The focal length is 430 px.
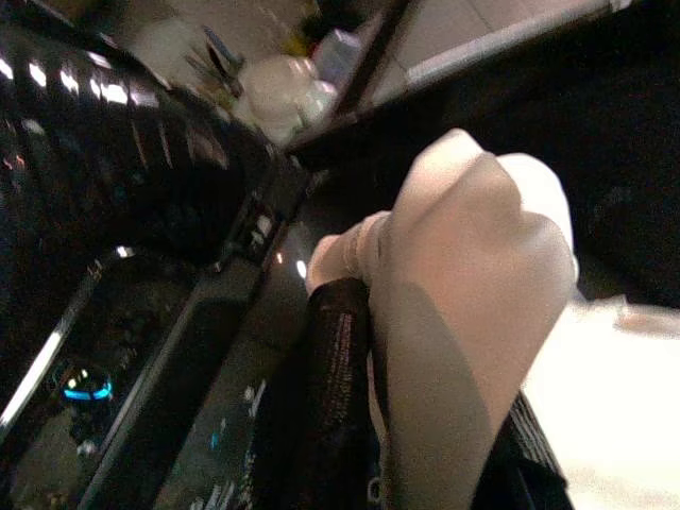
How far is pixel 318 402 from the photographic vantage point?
60 mm

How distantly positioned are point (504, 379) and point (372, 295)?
0.087ft

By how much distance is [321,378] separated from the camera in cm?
6.3

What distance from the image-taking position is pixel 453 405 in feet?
0.19

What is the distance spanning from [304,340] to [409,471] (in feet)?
0.08

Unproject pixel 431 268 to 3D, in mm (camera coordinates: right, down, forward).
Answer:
(12, 2, 59)

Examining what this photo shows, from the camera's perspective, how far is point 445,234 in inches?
2.37

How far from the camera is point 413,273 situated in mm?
60

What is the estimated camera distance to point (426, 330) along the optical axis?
0.06m

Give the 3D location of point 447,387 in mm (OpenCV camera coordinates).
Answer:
(14, 18, 57)

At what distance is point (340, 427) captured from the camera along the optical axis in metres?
0.06

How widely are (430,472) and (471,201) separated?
3.8 cm

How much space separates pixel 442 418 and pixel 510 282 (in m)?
0.02

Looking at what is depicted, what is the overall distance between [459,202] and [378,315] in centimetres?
2.2

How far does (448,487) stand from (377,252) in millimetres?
40

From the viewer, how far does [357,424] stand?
0.189 feet

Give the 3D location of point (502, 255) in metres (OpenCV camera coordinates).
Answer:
(0.022, 0.000, 0.059)

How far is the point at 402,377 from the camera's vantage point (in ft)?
0.20
